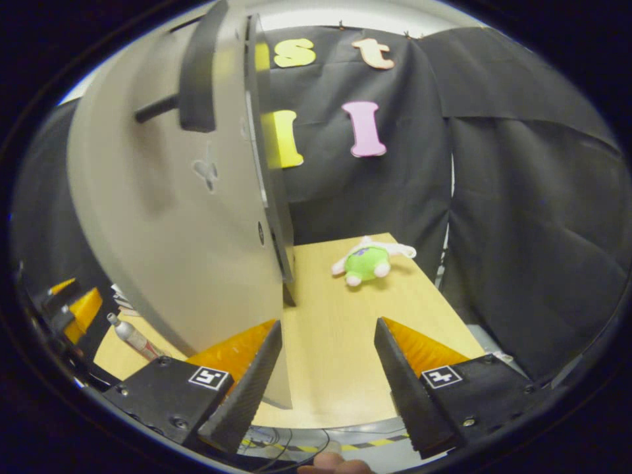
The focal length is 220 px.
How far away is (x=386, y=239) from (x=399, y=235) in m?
0.161

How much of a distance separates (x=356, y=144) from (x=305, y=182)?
0.253 metres

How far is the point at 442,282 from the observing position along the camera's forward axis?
947 millimetres

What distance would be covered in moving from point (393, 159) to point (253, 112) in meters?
0.612

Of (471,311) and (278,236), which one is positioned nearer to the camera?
(278,236)

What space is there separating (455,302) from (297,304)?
84.9 centimetres

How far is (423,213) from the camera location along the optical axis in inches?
32.36

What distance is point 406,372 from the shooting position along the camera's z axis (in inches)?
2.77

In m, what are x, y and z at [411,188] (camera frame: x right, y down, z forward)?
(0.385, -0.226, 0.780)

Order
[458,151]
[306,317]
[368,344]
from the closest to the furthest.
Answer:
[368,344] < [306,317] < [458,151]

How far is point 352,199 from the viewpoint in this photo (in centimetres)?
80.1

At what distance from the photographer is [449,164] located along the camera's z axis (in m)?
0.726

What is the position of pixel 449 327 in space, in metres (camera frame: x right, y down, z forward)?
(0.291, 0.225, 0.356)

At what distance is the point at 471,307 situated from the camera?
0.751m

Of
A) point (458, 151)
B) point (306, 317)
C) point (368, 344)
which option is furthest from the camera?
point (458, 151)

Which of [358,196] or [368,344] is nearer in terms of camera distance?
[368,344]

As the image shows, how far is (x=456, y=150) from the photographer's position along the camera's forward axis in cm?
66.4

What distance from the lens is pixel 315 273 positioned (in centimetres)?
62.8

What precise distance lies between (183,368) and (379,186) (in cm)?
83.3

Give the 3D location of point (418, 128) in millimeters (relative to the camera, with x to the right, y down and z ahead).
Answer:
(405, -503, 673)

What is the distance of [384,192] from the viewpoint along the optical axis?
789 millimetres

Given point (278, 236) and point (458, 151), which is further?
point (458, 151)

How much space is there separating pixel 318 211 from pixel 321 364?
0.619 m
